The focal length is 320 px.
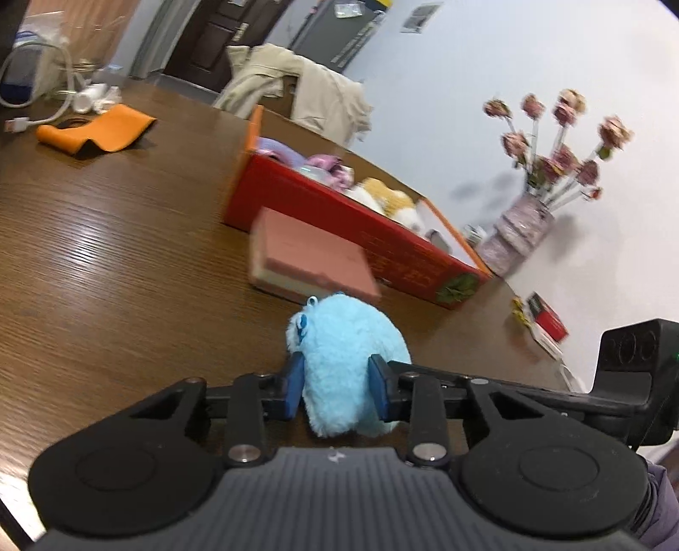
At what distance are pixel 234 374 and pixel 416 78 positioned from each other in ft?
6.26

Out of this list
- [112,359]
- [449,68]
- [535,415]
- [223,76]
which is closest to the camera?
[535,415]

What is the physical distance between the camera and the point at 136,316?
149 mm

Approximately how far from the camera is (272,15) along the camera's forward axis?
3081 millimetres

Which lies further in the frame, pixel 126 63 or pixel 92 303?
pixel 126 63

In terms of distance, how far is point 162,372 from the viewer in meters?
0.14

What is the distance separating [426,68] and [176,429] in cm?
195.1

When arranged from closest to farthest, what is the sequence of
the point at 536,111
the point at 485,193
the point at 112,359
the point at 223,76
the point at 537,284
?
the point at 112,359
the point at 536,111
the point at 537,284
the point at 485,193
the point at 223,76

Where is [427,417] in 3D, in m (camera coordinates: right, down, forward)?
(0.023, 0.035, 0.075)

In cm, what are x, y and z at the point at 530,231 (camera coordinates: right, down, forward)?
(51.1, -13.6, 72.5)

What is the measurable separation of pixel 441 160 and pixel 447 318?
1.05 m

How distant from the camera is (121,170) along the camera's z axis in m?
0.22

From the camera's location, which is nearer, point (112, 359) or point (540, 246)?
point (112, 359)

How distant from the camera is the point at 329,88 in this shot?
0.99 meters

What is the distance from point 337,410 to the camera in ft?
0.45

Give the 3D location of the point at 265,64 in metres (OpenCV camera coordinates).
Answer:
(-0.249, -0.747, 0.878)

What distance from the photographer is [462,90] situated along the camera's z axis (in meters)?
1.19

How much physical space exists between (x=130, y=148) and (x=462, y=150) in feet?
3.92

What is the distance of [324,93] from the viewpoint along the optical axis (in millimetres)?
998

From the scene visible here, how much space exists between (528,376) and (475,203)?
30.03 inches

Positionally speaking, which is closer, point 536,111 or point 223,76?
point 536,111

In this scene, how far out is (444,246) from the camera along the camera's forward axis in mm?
465

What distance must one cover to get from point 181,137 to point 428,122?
4.380ft
